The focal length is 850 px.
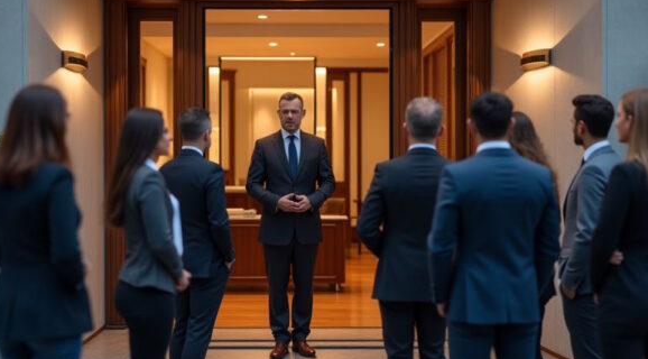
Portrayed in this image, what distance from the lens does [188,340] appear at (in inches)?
166

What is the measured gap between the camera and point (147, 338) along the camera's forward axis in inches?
127

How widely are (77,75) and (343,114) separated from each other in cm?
878

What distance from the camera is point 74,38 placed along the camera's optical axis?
606 centimetres

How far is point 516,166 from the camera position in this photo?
2925 mm

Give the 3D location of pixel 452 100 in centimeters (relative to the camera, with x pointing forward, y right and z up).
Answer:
(750, 113, 70)

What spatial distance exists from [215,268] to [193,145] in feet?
2.06

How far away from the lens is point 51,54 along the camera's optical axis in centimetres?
560

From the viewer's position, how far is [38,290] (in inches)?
104

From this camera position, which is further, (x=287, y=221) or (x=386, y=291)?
(x=287, y=221)

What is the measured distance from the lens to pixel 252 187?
5716 millimetres

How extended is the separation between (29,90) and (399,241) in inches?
62.3

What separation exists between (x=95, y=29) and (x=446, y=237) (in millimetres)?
4552

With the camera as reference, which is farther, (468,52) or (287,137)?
(468,52)

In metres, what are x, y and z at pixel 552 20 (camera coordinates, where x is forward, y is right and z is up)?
(5.86, 1.56, 1.09)

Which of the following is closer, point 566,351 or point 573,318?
point 573,318

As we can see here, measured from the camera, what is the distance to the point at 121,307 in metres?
3.22

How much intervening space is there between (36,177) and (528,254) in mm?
1661

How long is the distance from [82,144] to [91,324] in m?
3.63

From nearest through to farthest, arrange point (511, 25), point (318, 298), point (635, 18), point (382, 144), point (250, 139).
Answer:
point (635, 18), point (511, 25), point (318, 298), point (250, 139), point (382, 144)

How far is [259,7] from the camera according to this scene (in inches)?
273

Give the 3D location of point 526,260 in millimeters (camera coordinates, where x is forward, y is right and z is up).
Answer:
(2944, 700, -281)

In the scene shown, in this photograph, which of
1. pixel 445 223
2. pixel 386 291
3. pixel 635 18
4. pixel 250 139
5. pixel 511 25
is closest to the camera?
pixel 445 223
